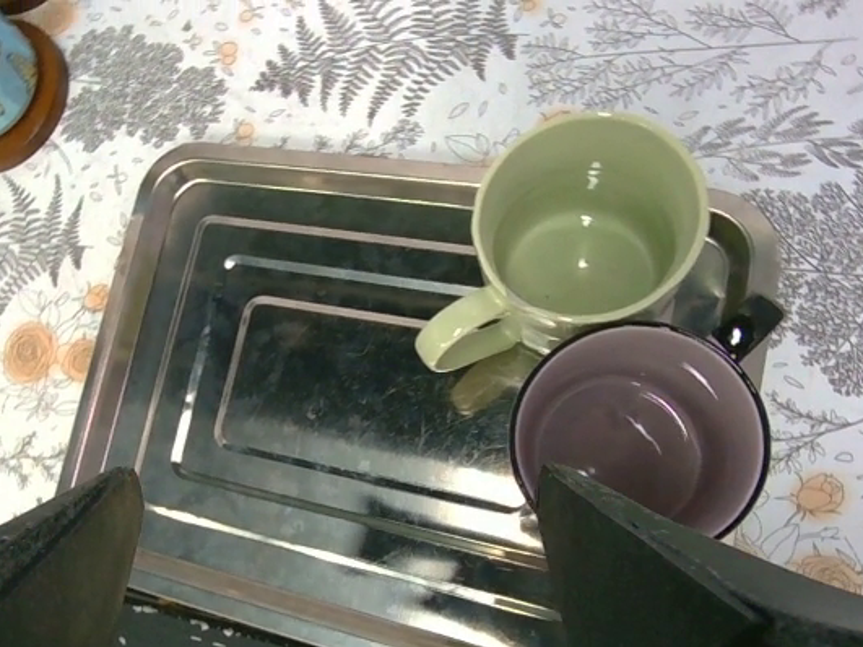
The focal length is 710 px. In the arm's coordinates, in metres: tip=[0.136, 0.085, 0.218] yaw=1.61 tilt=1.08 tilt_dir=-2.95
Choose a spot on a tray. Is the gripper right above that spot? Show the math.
Tray: at (342, 521)
Where the gripper would land: (462, 509)
Error right in the picture ≈ -0.063 m
Error up in the picture ≈ -0.006 m
Picture right, in the arm's axes = (cos(yaw), sin(yaw)) = (cos(1.61), sin(1.61)) = (-0.039, 0.999)
Picture up, in the arm's axes = (-sin(yaw), cos(yaw)) = (-0.999, -0.039)
Move = error right * picture right + error up * picture up = -0.063 * (-0.039, 0.999) + (-0.006) * (-0.999, -0.039) = (0.008, -0.063) m
Target = tip + move = (0.136, 0.085) + (0.008, -0.063) = (0.144, 0.022) m
Length of the move = sqrt(0.008^2 + (-0.063)^2) = 0.064 m
Lined up (within 0.02 m)? 0.064 >= 0.02, so no
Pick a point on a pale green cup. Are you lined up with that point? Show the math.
Pale green cup: at (590, 204)
Where the gripper would land: (462, 509)
Error right in the picture ≈ 0.070 m
Error up in the picture ≈ 0.144 m
Picture right, in the arm's axes = (cos(yaw), sin(yaw)) = (cos(1.61), sin(1.61)) = (-0.039, 0.999)
Picture up, in the arm's axes = (-sin(yaw), cos(yaw)) = (-0.999, -0.039)
Move = error right * picture right + error up * picture up = 0.070 * (-0.039, 0.999) + 0.144 * (-0.999, -0.039) = (-0.147, 0.064) m
Target = tip + move = (0.136, 0.085) + (-0.147, 0.064) = (-0.011, 0.149) m
Length of the move = sqrt((-0.147)^2 + 0.064^2) = 0.160 m
Lined up (within 0.02 m)? 0.160 >= 0.02, so no
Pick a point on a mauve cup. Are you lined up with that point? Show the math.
Mauve cup: at (637, 410)
Where the gripper would land: (462, 509)
Error right in the picture ≈ 0.084 m
Error up in the picture ≈ 0.044 m
Picture right, in the arm's axes = (cos(yaw), sin(yaw)) = (cos(1.61), sin(1.61)) = (-0.039, 0.999)
Picture up, in the arm's axes = (-sin(yaw), cos(yaw)) = (-0.999, -0.039)
Move = error right * picture right + error up * picture up = 0.084 * (-0.039, 0.999) + 0.044 * (-0.999, -0.039) = (-0.047, 0.082) m
Target = tip + move = (0.136, 0.085) + (-0.047, 0.082) = (0.089, 0.167) m
Length of the move = sqrt((-0.047)^2 + 0.082^2) = 0.095 m
Lined up (within 0.02 m)? 0.095 >= 0.02, so no
